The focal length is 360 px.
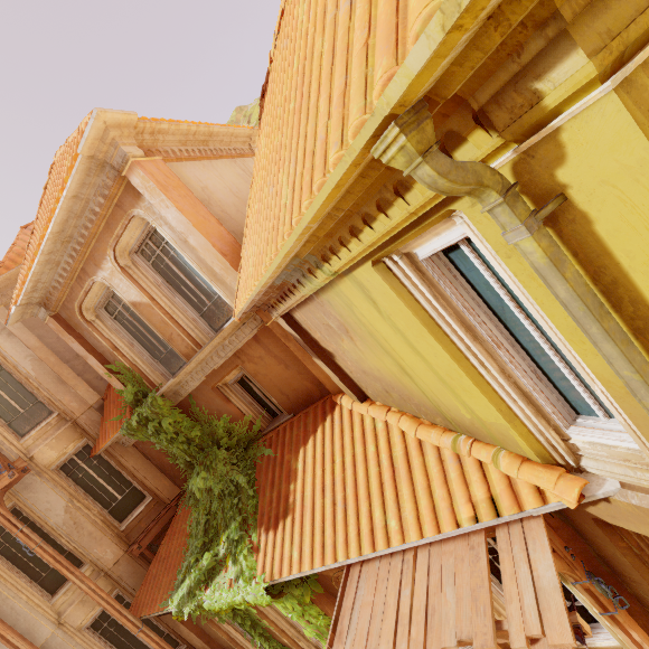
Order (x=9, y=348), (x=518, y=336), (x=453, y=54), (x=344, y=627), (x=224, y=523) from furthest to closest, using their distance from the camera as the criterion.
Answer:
(x=9, y=348)
(x=224, y=523)
(x=344, y=627)
(x=518, y=336)
(x=453, y=54)

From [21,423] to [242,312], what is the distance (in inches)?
361

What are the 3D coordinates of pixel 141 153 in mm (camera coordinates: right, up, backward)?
(-3456, 3212, -6752)

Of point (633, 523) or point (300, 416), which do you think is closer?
point (633, 523)

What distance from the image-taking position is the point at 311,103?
2.54m

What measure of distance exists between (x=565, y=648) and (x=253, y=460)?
6.78 m

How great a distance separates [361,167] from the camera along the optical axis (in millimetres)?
2065

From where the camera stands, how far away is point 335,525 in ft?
19.1

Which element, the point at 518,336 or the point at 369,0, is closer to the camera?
the point at 369,0

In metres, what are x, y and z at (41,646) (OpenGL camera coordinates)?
(-7.36, -8.39, -8.97)

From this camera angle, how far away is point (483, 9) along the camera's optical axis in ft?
3.68

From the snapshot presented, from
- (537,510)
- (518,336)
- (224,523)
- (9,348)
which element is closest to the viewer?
(518,336)

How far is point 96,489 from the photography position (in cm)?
1068

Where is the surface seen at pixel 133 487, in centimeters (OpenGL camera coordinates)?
(-607, -518, -1113)

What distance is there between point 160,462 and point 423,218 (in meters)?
11.4

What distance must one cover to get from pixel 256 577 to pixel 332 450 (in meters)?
2.60

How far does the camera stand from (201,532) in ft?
28.0

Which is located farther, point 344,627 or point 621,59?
point 344,627

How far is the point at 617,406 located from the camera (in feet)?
9.29

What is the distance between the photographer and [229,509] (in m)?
8.16

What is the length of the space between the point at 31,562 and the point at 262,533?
7.73m

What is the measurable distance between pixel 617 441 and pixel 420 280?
7.71 feet

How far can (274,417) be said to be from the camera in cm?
929
